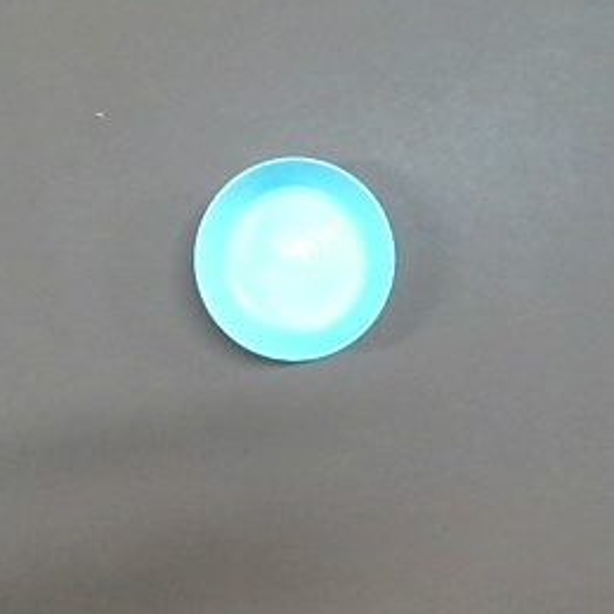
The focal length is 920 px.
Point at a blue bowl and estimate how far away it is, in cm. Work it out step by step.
Position in the image: (296, 258)
Edge pixels: (294, 157), (294, 362)
Span in pixels = 362 − 157 = 205 px
Physical span ≈ 12.5 cm
Depth = focal length × physical span / span in pixels = 920 × 12.5 / 205 = 56.1 cm
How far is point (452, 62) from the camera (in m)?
0.569
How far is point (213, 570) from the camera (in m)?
0.628
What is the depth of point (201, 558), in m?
0.627
